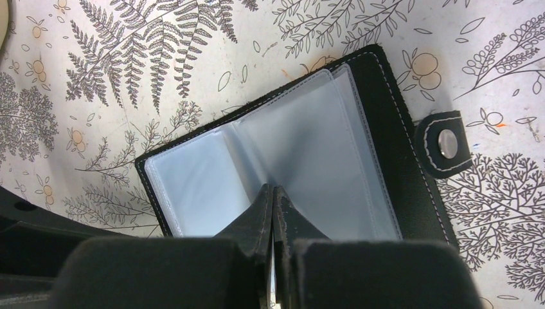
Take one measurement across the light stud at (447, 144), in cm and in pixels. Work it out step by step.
Actual size ≈ 1.3 cm
Edge pixels: (445, 129), (450, 158)
Size in the image = √((450 − 445)² + (158 − 129)²) = 29 px
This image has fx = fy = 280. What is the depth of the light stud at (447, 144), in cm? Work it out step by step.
Distance = focal length × actual size ÷ size in the image = 280 × 1.3 ÷ 29 = 12.6 cm
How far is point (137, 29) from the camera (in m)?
0.168
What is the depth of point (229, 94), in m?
0.154
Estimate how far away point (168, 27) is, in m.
0.161
